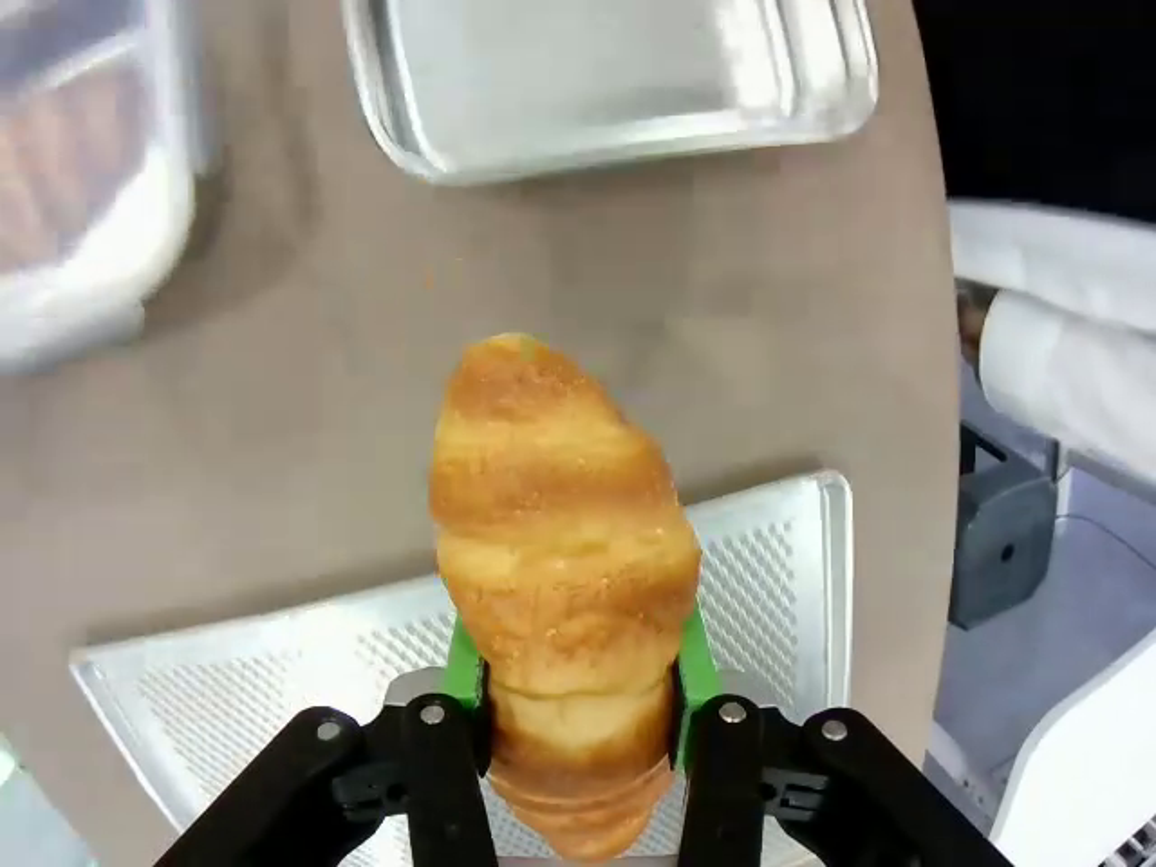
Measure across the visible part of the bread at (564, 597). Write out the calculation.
True span ≈ 4.5 cm
Opposite edges: (457, 614), (698, 577)
Apparent span = √((698 − 457)² + (614 − 577)²) = 244 px
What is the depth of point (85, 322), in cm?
17.2
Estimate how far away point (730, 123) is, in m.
0.244
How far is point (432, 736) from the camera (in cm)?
9.5
